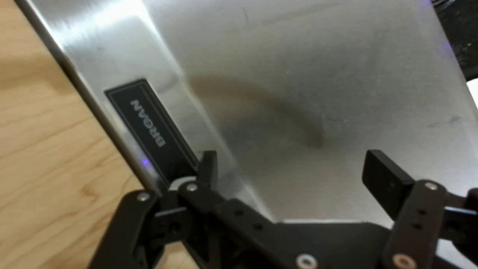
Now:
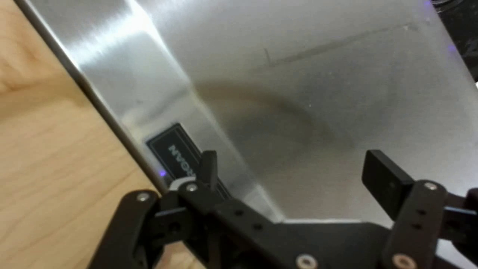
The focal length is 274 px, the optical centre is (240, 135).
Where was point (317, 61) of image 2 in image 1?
[298, 24]
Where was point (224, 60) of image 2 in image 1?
[199, 18]
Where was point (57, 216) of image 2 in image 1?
out of view
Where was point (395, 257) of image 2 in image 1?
on the gripper
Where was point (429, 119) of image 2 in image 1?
[409, 92]
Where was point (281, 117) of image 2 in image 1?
[258, 84]
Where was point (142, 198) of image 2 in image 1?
on the gripper
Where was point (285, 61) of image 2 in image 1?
[264, 23]
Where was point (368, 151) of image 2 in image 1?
on the gripper
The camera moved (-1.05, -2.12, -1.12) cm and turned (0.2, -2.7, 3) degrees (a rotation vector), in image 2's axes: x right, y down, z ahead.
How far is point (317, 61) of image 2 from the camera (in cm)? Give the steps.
In image 1: (298, 24)
Lens distortion: small
Corrected for the turn = (298, 24) rotated by (-0.2, 2.7, -3) degrees = (306, 21)
Shift in y = 21 − 61 = -40 px
Pixels from centre = 21 − 135 = -114 px
Depth = (focal length × move down − pixels from centre × move ahead) ÷ shift = (274 × (-2.12) − (-114) × (-1.12)) ÷ (-40) = (-580.88 − 127.68) ÷ (-40) = -708.56 ÷ (-40) = 17.7 cm
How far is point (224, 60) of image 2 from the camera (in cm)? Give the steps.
In image 1: (199, 18)
Lens distortion: small
Corrected for the turn = (199, 18) rotated by (-0.2, 2.7, -3) degrees = (206, 22)
Shift in y = 22 − 60 = -38 px
Pixels from centre = 22 − 135 = -113 px
Depth = (focal length × move down − pixels from centre × move ahead) ÷ shift = (274 × (-2.12) − (-113) × (-1.12)) ÷ (-38) = (-580.88 − 126.56) ÷ (-38) = -707.44 ÷ (-38) = 18.6 cm
